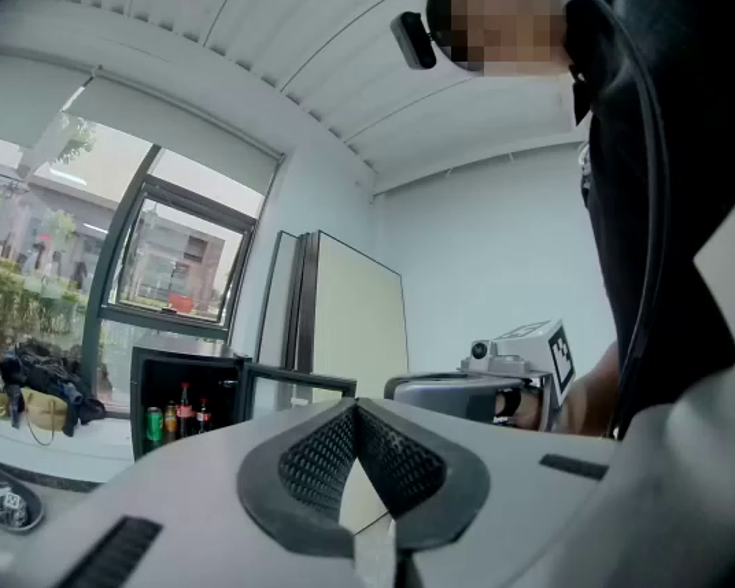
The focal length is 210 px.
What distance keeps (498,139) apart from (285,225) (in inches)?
72.12

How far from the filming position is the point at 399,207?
194.8 cm

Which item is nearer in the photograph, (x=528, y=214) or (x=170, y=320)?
(x=170, y=320)

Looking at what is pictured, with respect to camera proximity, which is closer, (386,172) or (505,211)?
(505,211)

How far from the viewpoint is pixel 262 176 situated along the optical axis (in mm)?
1400

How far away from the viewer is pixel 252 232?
1398 millimetres

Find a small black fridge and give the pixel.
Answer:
(141,374)

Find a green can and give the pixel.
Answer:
(152, 426)

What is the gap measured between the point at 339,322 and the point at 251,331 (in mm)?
546

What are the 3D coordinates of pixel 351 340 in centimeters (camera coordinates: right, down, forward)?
(-8.8, 26.3, 114.3)

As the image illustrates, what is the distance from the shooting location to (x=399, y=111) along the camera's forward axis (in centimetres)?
133.0

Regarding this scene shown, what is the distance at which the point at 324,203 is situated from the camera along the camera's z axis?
1.611 m

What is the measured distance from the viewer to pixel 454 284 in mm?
1461

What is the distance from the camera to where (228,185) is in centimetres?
126.8

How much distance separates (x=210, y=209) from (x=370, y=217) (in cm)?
143.9

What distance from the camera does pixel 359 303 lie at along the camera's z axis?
1.270 m

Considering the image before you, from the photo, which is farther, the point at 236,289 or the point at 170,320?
the point at 236,289

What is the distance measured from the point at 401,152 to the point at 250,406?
216.8 cm

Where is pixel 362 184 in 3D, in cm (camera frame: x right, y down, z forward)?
(-4.0, -112.0, 198.4)
